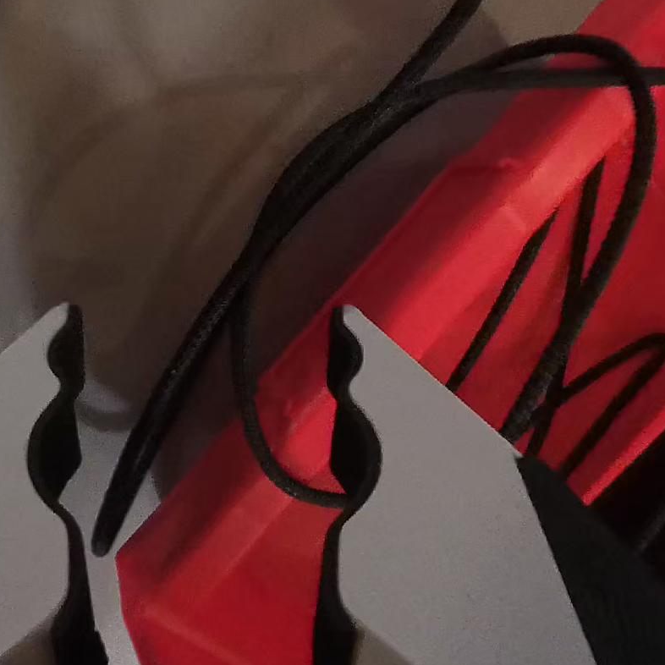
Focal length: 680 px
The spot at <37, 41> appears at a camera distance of 160 mm.
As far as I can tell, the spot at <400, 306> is 164 mm from the camera.
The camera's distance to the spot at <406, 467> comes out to 93 mm.
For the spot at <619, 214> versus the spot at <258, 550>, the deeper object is the spot at <258, 550>.
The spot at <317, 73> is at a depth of 193 mm.
